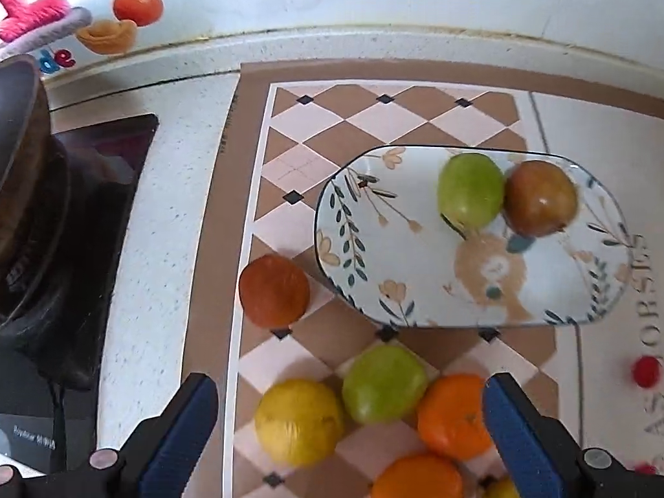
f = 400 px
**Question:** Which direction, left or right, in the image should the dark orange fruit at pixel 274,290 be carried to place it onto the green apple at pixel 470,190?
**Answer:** right

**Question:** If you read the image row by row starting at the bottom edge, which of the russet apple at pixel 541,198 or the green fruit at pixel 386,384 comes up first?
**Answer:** the green fruit

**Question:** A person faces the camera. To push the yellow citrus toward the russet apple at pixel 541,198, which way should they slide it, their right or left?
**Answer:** left

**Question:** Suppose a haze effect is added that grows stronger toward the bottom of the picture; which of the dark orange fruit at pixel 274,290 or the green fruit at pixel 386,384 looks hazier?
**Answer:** the green fruit

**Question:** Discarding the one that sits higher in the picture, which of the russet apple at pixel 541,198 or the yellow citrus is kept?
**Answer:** the yellow citrus

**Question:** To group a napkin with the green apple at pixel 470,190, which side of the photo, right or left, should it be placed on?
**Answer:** right

